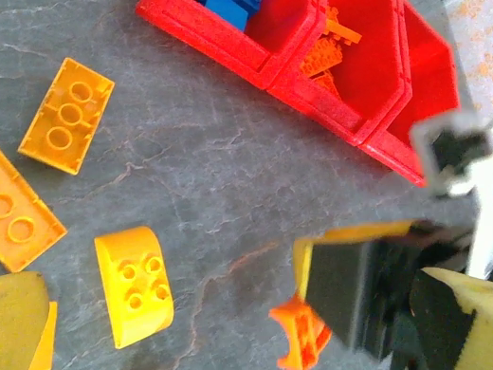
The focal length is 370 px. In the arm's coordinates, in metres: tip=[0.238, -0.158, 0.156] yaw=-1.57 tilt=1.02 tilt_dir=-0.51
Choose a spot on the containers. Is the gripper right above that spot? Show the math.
Containers: pixel (208, 41)
Spot straight below the gripper: (62, 295)
Offset right in the picture ≈ 0.067 m
Offset up in the picture ≈ 0.176 m
Picture right, in the arm's axes = (cos(yaw), sin(yaw)) = (cos(-1.57), sin(-1.57)) = (0.001, -1.000)
Picture up, in the arm's axes = (-sin(yaw), cos(yaw)) = (1.000, 0.001)
Move = offset right * picture right + offset up * picture up = 0.067 * (0.001, -1.000) + 0.176 * (1.000, 0.001) = (0.176, -0.067) m
Goal = tip + move = (0.238, -0.158) + (0.176, -0.067) = (0.414, -0.225) m
Length of the move = sqrt(0.176^2 + (-0.067)^2) = 0.188 m
Lined up (within 0.02 m)? 0.188 >= 0.02, so no
